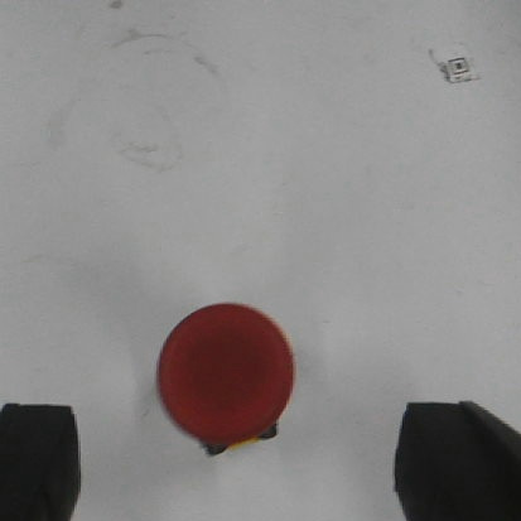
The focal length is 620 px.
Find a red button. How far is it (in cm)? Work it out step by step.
Location: (226, 372)
Opposite edges: (204, 307), (247, 438)
Size in pixels = sqrt((247 - 204)^2 + (438 - 307)^2) = 138 px
Real size ≈ 3.8 cm
Depth = focal length * real size / size in pixels = 620 * 3.8 / 138 = 17.1 cm
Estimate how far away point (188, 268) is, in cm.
26.1
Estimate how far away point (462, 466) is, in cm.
9.8
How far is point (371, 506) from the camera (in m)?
0.241
